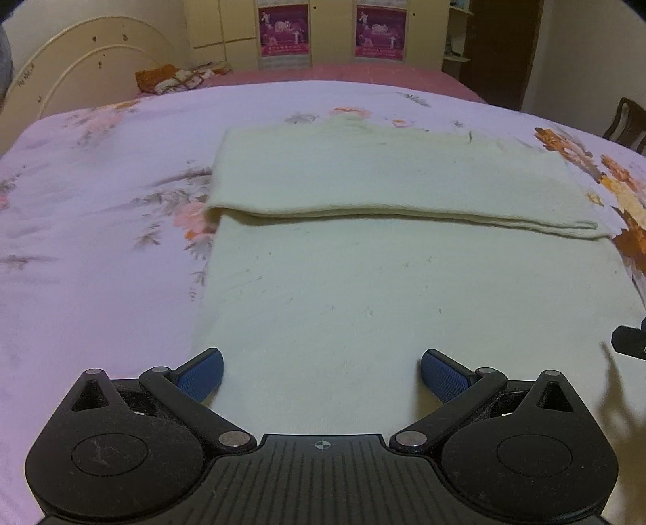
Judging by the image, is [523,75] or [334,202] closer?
[334,202]

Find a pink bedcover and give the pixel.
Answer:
(363, 74)

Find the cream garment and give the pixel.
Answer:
(363, 291)

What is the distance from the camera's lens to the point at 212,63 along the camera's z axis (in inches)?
71.21

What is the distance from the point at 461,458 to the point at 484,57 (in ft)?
10.652

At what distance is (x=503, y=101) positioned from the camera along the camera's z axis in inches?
89.68

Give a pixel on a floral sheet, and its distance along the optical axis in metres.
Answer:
[81,242], 0.169 metres

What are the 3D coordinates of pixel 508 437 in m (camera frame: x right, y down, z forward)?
(0.043, 0.037, 0.054)

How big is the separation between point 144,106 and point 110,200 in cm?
22.9

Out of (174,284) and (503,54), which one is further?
(503,54)

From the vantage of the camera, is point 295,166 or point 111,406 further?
point 295,166

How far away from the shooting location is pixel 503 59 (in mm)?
1929

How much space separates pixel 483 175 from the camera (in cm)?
20.4

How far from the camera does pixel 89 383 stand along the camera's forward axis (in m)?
0.072

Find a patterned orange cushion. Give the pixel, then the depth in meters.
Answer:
(169, 79), 1.287 meters

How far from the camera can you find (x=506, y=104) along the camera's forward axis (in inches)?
90.68

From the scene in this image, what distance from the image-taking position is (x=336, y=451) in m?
0.058

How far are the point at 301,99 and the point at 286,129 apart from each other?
3.78 inches

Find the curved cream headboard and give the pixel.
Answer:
(76, 60)

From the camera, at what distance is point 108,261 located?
6.39 inches

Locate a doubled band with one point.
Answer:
[384,177]

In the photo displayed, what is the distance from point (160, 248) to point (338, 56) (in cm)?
240.2

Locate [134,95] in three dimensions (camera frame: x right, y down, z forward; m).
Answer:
(-1.076, -1.052, 1.214)
